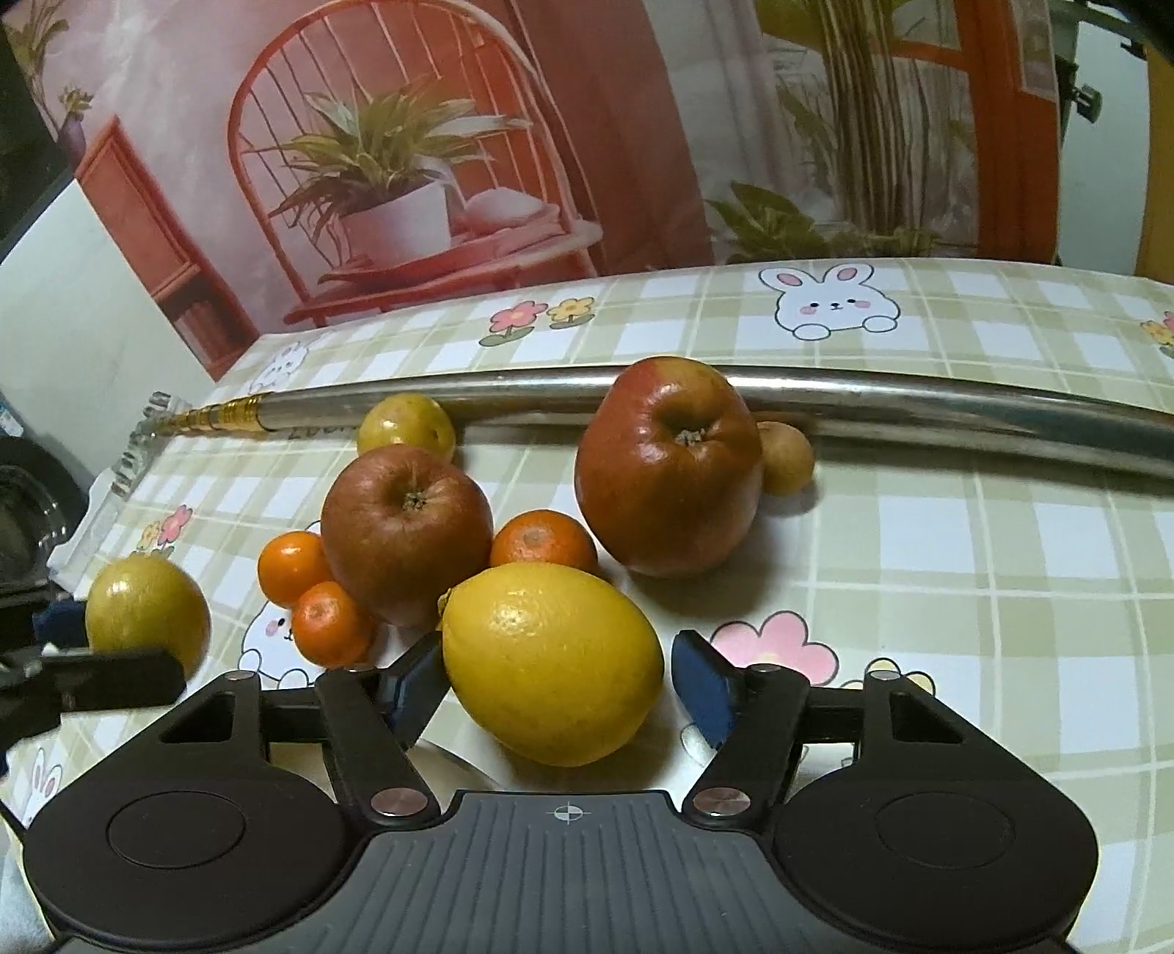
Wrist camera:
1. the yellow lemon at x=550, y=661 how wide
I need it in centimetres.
Approximately 4.9 centimetres.
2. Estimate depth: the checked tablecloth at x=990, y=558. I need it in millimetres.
Approximately 155 millimetres.
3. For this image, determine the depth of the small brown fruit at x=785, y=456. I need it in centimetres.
Approximately 18.9 centimetres.
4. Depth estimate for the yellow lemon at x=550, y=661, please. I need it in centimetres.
Approximately 12.1 centimetres.
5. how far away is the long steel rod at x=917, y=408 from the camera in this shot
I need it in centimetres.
Approximately 17.8 centimetres.
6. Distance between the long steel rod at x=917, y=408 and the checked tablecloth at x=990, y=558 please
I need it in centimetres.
Approximately 6.4 centimetres.
